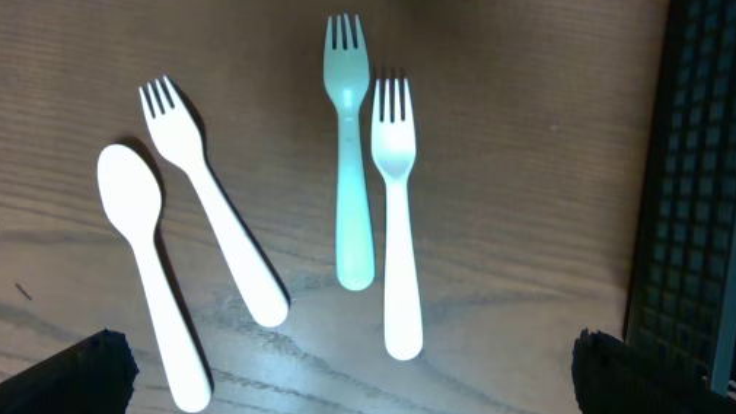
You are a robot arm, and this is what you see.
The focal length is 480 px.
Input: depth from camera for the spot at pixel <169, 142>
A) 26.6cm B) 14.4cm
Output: A
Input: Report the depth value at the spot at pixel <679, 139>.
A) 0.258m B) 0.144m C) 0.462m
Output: A
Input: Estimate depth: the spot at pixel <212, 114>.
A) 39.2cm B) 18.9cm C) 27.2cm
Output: C
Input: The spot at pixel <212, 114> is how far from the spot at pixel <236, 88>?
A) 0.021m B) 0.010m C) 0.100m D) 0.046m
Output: A
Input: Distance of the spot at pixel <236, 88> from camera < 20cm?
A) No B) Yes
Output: A
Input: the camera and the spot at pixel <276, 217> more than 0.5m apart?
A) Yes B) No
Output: B
